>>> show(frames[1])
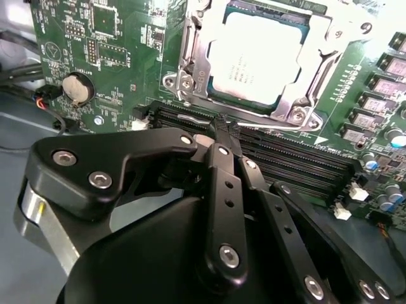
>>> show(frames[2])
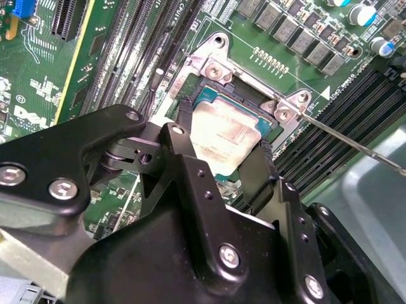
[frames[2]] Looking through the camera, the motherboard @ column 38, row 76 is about 13.8 cm away.
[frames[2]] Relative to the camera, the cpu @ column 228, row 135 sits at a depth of 14.3 cm.
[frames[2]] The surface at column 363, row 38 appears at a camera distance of 12.2 cm.
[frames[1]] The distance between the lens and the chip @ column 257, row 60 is 13.4 cm.
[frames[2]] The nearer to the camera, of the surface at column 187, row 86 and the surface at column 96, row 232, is the surface at column 187, row 86.
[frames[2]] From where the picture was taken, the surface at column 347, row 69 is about 13.1 cm away.
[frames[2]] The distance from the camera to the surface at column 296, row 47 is 12.0 cm.
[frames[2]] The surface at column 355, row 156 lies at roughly 16.2 cm from the camera.
